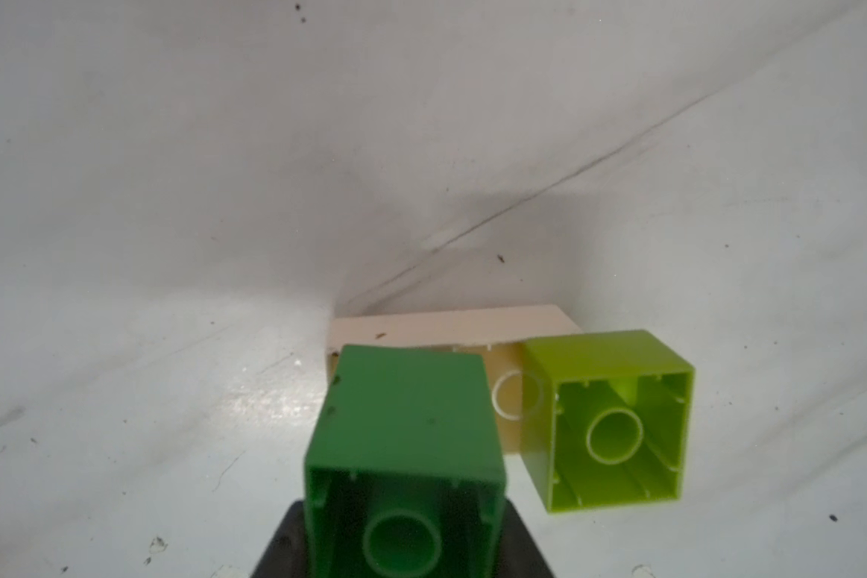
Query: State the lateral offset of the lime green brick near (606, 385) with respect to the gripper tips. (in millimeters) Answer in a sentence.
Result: For the fingers to line up with the lime green brick near (606, 385), the hand should shift 45 millimeters to the right.
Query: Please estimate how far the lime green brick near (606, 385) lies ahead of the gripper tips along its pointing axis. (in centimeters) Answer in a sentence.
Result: The along-axis distance from the fingertips to the lime green brick near (606, 385) works out to 2.3 centimeters.
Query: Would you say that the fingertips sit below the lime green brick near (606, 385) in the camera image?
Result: Yes.
